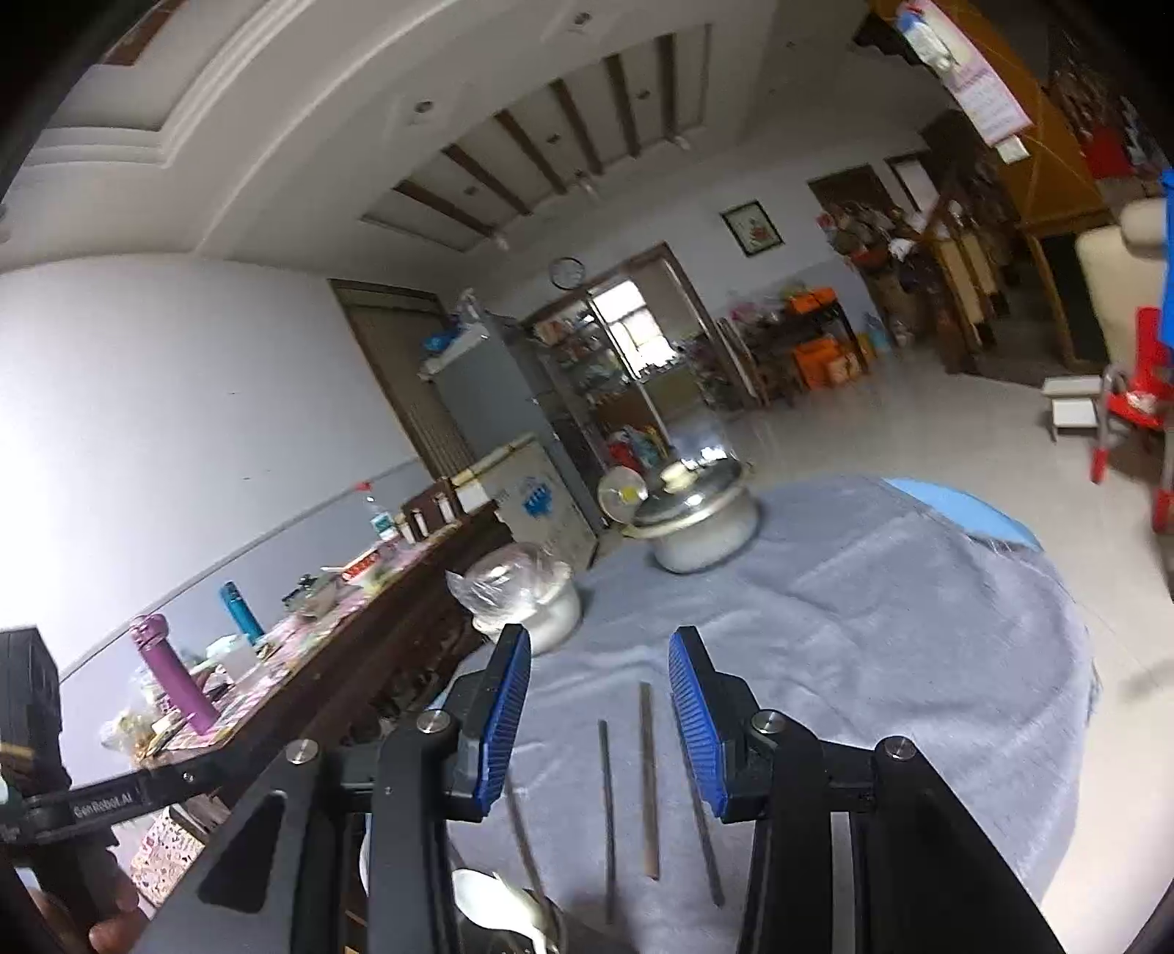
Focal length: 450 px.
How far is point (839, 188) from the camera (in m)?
3.37
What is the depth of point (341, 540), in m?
1.83
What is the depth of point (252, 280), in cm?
169.6
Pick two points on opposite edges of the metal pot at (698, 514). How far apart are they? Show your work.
Actual size ~ 19.4 cm
Edges: (658, 561), (742, 463)
Apparent size = sqrt((742 - 658)**2 + (561 - 463)**2) = 129 px
